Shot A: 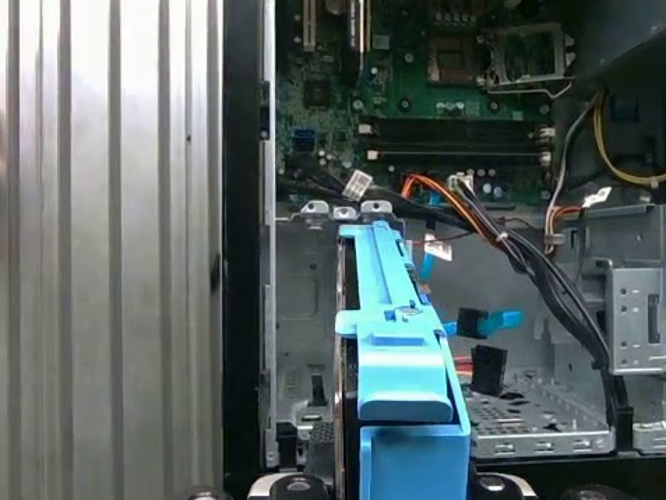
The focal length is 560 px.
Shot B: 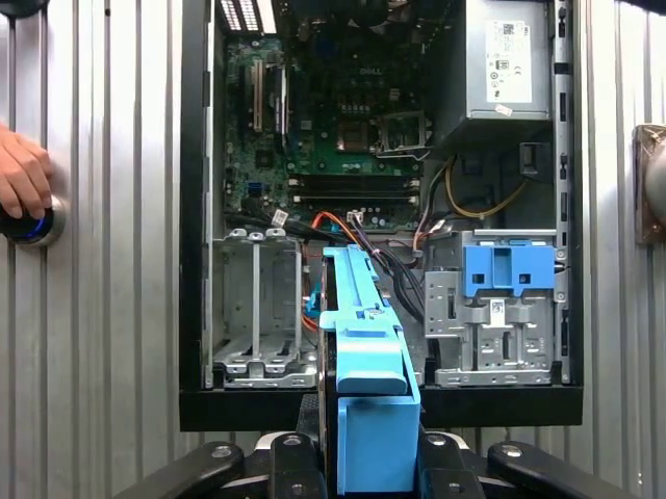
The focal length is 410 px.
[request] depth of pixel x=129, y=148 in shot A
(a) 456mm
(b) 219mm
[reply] (a)
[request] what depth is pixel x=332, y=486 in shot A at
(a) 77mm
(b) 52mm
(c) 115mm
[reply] (c)
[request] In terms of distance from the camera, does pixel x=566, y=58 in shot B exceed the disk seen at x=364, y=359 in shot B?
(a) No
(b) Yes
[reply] (b)
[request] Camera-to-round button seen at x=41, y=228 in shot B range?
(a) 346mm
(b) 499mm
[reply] (b)
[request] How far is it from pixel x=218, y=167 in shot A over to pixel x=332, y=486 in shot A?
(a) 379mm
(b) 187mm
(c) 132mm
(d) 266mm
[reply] (a)
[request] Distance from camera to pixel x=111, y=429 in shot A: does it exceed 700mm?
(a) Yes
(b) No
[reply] (b)
